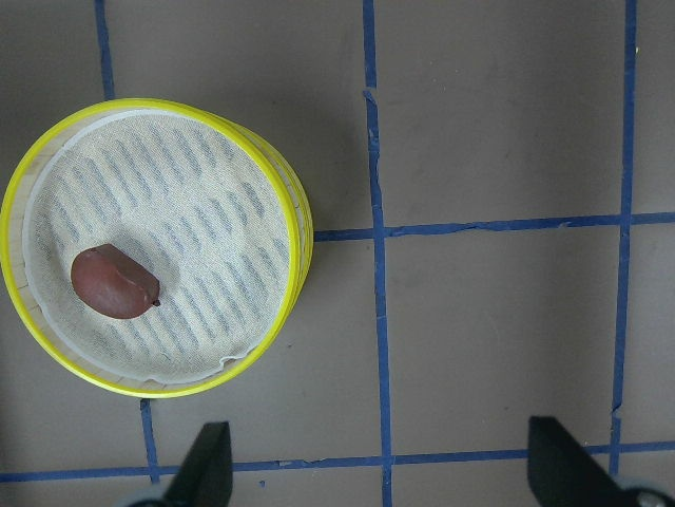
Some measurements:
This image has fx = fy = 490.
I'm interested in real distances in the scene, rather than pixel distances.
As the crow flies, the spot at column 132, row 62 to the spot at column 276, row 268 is 23.9cm.
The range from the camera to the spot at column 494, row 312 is 48.0cm.
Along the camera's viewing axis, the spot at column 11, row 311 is 48.6cm out.
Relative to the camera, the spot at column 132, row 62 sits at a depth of 44.6cm.
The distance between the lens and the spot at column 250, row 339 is 39.0cm.
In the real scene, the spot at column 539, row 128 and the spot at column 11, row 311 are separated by 54.1cm, point to point.
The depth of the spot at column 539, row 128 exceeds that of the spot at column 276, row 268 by 6.4cm.
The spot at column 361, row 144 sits 45.6cm from the camera.
